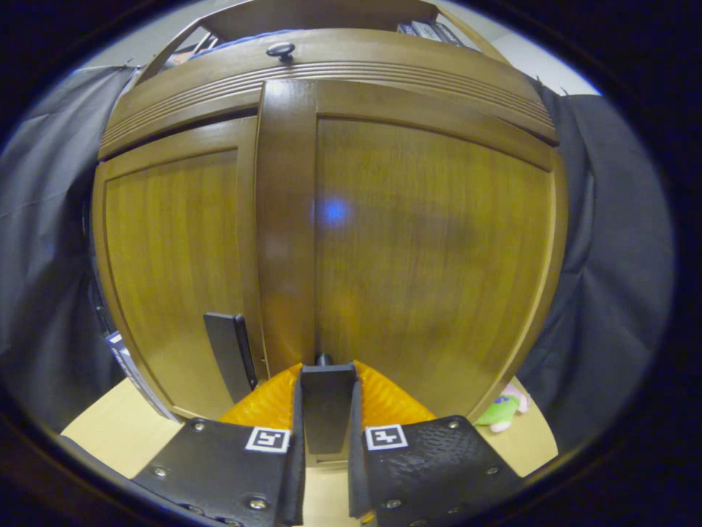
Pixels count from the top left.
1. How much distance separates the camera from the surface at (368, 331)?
The surface at (368, 331) appears at a camera distance of 15.1 cm.
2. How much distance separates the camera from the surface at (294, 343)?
The surface at (294, 343) appears at a camera distance of 13.8 cm.
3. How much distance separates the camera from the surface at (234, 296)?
The surface at (234, 296) appears at a camera distance of 14.3 cm.
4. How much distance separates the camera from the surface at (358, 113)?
The surface at (358, 113) appears at a camera distance of 10.4 cm.
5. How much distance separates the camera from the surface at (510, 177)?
The surface at (510, 177) appears at a camera distance of 11.9 cm.
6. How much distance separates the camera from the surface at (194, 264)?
The surface at (194, 264) appears at a camera distance of 13.9 cm.
